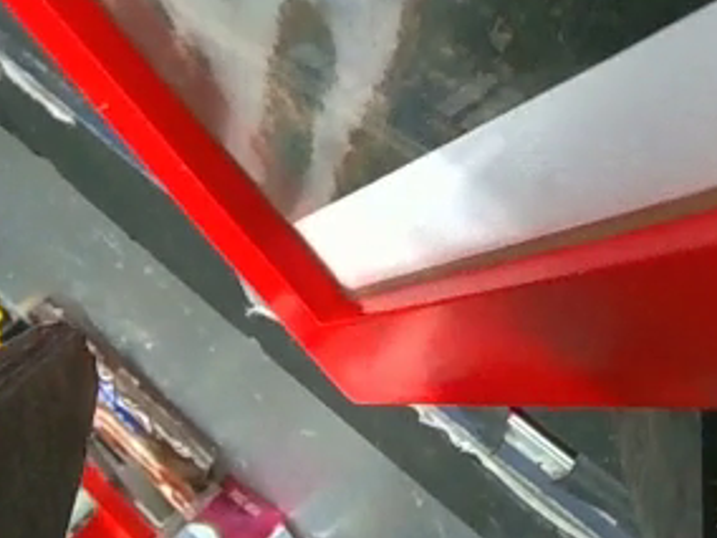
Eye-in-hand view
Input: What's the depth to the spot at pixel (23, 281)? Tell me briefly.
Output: Around 59.9 centimetres.
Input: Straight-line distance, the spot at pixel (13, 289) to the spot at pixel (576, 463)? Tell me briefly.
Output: Estimated: 53.7 centimetres.
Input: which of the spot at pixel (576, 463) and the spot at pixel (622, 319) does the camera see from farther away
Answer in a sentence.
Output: The spot at pixel (576, 463) sits farther back.
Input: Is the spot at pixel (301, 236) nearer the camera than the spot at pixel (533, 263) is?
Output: Nope.
